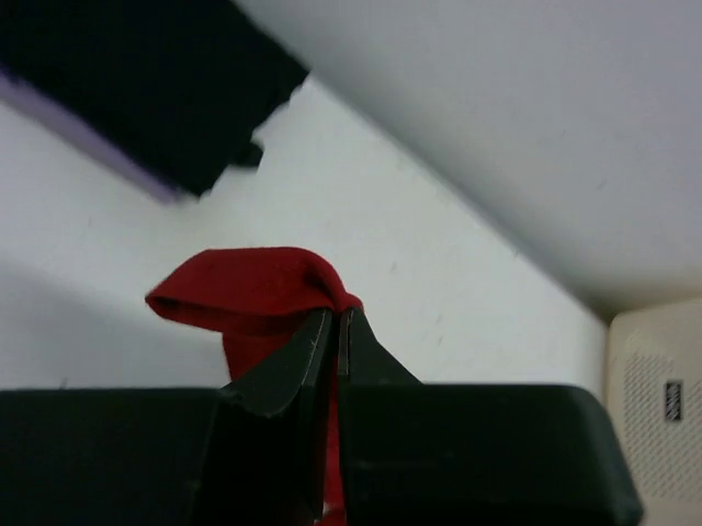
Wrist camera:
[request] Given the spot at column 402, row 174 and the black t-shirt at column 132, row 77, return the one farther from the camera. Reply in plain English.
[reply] The spot at column 402, row 174 is further.
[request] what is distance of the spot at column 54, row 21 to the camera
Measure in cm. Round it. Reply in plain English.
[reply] About 38 centimeters.
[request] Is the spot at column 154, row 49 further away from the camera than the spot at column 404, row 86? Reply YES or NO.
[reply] NO.
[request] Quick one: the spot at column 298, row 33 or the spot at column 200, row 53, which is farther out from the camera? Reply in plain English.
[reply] The spot at column 298, row 33, it's more distant.
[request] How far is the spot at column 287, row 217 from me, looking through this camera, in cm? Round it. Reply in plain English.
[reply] Roughly 49 centimeters.
